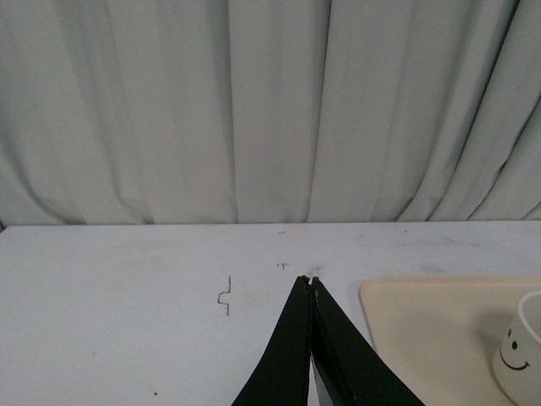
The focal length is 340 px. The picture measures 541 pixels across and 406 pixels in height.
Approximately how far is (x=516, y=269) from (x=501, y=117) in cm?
22.5

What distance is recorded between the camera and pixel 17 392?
1.109ft

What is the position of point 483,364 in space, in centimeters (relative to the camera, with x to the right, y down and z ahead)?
(23.0, 16.8, 36.0)

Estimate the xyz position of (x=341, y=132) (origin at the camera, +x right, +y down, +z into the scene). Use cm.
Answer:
(10.1, -10.8, 48.1)

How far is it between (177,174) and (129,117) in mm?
106

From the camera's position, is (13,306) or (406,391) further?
(13,306)

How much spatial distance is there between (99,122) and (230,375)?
378 mm

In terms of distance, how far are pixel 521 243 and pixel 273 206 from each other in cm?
41.7

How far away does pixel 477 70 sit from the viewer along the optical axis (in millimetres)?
439

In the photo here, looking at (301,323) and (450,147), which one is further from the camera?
(450,147)

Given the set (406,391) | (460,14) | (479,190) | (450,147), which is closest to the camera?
(406,391)

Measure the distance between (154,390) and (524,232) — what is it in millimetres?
627

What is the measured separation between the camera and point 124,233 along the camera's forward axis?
580mm

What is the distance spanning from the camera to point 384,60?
0.428m

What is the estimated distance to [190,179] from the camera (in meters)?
0.534

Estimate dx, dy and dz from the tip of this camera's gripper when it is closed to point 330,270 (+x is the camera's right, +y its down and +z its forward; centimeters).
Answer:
(8.1, 7.0, 39.5)

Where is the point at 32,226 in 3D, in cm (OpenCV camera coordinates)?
(-42.9, 3.3, 60.3)

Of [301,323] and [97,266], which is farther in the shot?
[97,266]

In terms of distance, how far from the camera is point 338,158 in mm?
507

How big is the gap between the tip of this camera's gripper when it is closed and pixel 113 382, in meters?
0.339

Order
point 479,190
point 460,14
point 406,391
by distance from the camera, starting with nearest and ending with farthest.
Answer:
point 406,391
point 460,14
point 479,190

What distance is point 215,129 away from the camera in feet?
1.591

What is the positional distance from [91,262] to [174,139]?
8.92 inches

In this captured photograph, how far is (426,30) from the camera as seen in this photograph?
1.374 feet

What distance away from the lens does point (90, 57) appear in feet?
1.410

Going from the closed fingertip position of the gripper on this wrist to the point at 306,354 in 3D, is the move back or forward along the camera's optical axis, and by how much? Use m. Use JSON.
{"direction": "back", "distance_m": 0.033}

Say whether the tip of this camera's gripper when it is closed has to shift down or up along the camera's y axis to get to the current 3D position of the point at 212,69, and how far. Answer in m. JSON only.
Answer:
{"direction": "up", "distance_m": 0.202}
